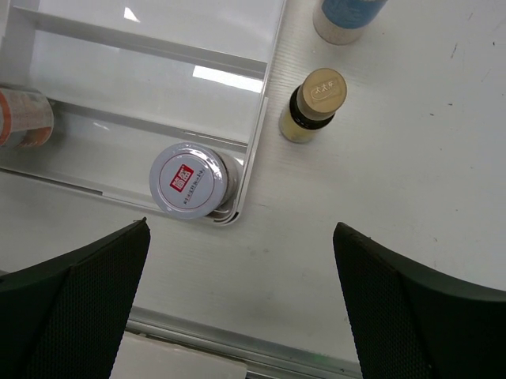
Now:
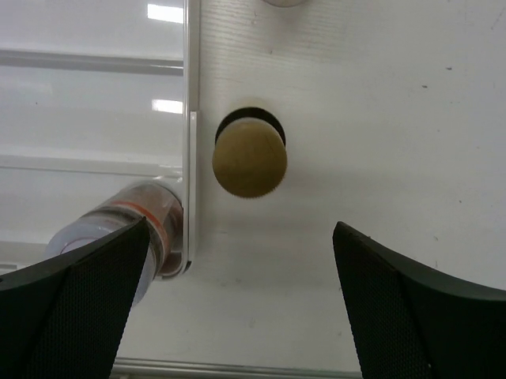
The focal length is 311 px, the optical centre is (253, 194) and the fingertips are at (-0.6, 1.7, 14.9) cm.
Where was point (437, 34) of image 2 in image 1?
[442, 78]
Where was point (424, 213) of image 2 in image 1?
[426, 216]
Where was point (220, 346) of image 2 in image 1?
[238, 314]
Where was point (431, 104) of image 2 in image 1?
[436, 128]
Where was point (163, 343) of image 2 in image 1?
[186, 300]
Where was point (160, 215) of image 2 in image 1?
[228, 165]
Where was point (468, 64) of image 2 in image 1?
[464, 103]
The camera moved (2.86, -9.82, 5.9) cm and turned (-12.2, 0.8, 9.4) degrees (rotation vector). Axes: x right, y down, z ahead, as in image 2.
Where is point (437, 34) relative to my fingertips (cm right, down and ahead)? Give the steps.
Match in image 1: (442, 78)
Lens distortion: small
Without the rotation = (442, 78) rotated by (12.2, -0.8, -9.4) degrees = (429, -38)
Shift in y = -38 - 34 = -72 px
Pixels from centre = -38 - 194 = -232 px
Depth = (focal length · move down - pixels from centre · move ahead) / shift = (311 · (-9.82) - (-232) · 5.9) / (-72) = (-3054.02 - (-1368.8)) / (-72) = -1685.22 / (-72) = 23.4 cm
Right of the camera ≈ 14.1 cm
Down from the camera ≈ -12.3 cm
From the fingertips = (right, down, depth) - fingertips = (14.1, -12.3, 23.4) - (-0.6, 1.7, 14.9) = (14.7, -14.0, 8.5) cm
Would the fingertips close on that exact spot? no
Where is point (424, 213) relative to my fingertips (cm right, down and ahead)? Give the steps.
Match in image 1: (426, 216)
Lens distortion: small
Without the rotation = (426, 216) rotated by (12.2, -0.8, -9.4) degrees = (419, 121)
Shift in y = 121 - 213 = -92 px
Pixels from centre = 121 - 194 = -73 px
Depth = (focal length · move down - pixels from centre · move ahead) / shift = (311 · (-9.82) - (-73) · 5.9) / (-92) = (-3054.02 - (-430.7)) / (-92) = -2623.32 / (-92) = 28.5 cm
Right of the camera ≈ 15.9 cm
Down from the camera ≈ 1.8 cm
From the fingertips = (right, down, depth) - fingertips = (15.9, 1.8, 28.5) - (-0.6, 1.7, 14.9) = (16.5, 0.1, 13.6) cm
Would the fingertips close on that exact spot? no
